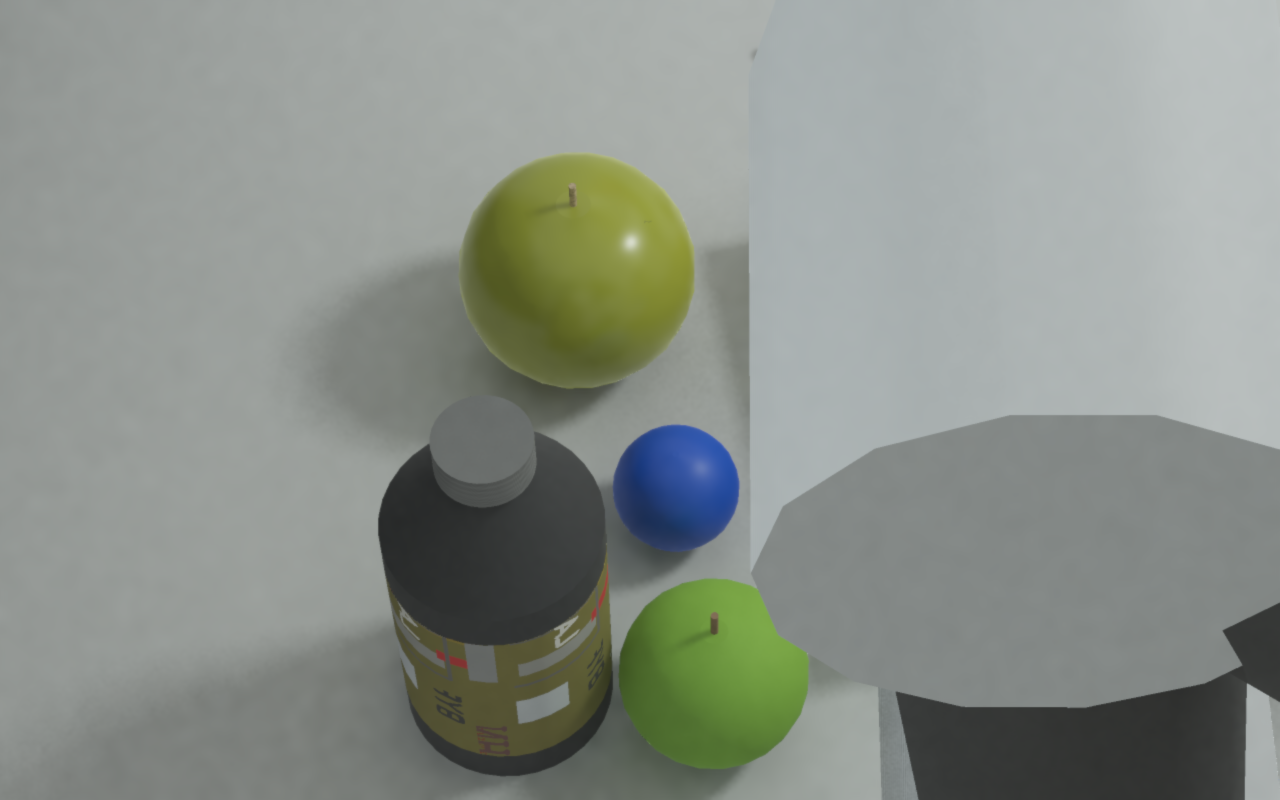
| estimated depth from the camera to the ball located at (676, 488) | 90cm |
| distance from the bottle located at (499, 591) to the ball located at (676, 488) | 12cm |
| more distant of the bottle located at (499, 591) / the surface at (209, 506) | the surface at (209, 506) |
